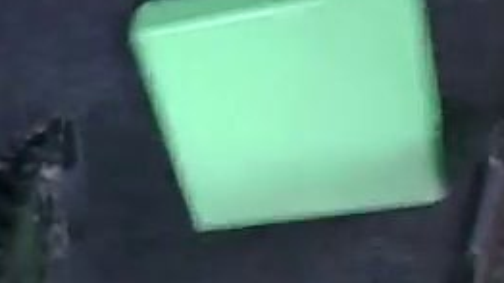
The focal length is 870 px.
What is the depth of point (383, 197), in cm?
12.4
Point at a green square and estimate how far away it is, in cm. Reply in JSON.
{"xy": [289, 85], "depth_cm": 11.5}
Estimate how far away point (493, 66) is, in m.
0.123
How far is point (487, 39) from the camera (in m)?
0.121
